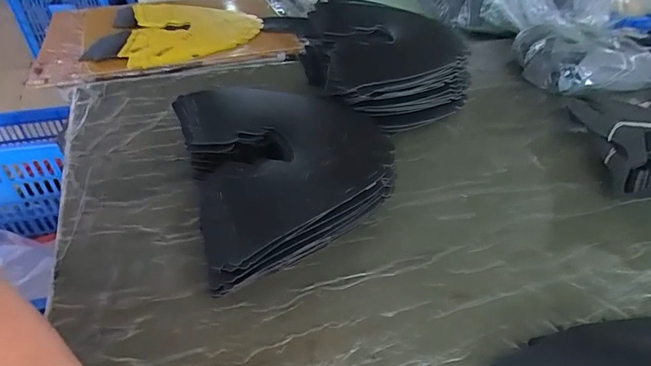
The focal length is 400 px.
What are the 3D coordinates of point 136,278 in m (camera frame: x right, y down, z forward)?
(-0.183, 0.092, 0.390)

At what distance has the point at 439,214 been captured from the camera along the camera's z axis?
1.591ft

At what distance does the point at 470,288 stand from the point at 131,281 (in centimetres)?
33.8

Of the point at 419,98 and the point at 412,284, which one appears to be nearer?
the point at 412,284

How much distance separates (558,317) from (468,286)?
0.293ft

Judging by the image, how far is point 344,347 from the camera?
1.178ft

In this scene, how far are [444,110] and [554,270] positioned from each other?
0.914 feet

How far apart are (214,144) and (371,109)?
0.771 ft

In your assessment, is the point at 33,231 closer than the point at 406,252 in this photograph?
No

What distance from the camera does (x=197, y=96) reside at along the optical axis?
491 mm

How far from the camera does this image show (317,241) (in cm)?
38.9

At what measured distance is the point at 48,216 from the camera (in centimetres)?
91.2

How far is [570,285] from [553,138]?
27.2 centimetres

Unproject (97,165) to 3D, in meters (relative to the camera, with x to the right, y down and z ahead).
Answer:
(-0.282, -0.021, 0.495)

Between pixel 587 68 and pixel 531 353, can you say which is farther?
pixel 587 68

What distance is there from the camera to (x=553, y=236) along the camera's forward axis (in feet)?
1.55

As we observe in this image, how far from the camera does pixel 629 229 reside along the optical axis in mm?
486

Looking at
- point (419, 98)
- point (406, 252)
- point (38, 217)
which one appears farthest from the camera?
point (38, 217)

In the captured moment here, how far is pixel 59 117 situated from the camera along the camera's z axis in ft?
3.85

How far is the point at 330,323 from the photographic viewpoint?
0.38m

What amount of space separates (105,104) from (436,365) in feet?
1.83

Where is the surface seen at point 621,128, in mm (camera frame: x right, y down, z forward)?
(399, -73, 540)

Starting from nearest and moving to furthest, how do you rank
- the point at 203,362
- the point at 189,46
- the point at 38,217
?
the point at 203,362, the point at 189,46, the point at 38,217
